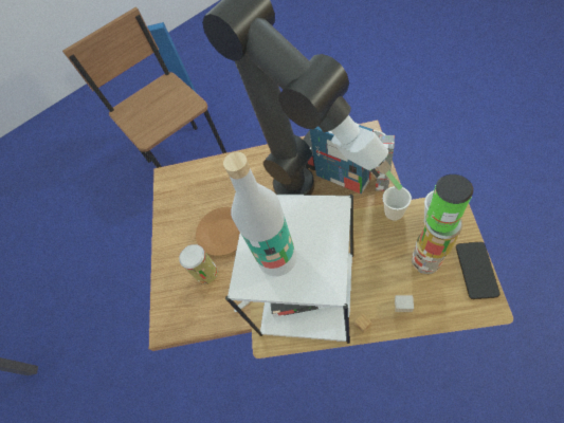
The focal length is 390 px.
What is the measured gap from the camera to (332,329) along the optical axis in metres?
0.935

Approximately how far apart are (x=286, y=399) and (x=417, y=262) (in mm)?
1112

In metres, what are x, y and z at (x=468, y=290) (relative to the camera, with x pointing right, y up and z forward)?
(0.456, -0.193, 0.933)

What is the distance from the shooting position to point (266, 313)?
983mm

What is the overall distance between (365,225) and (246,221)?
59.1 cm

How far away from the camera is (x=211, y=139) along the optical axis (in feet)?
8.612

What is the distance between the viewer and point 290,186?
3.675 ft

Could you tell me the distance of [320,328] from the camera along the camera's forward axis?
3.089 feet

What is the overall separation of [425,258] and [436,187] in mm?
248

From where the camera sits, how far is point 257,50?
724mm

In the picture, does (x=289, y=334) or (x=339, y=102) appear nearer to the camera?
(x=339, y=102)

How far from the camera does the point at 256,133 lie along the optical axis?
258.2cm

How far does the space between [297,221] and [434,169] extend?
168.9 cm

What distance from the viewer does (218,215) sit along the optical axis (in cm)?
116.4

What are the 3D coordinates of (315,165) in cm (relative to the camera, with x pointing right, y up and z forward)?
(10.0, 13.5, 114.4)

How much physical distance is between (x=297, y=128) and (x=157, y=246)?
1605 millimetres

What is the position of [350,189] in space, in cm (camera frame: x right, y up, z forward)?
(20.3, 6.4, 114.3)

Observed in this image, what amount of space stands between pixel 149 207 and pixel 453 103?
200.5cm

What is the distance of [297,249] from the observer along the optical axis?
747 millimetres
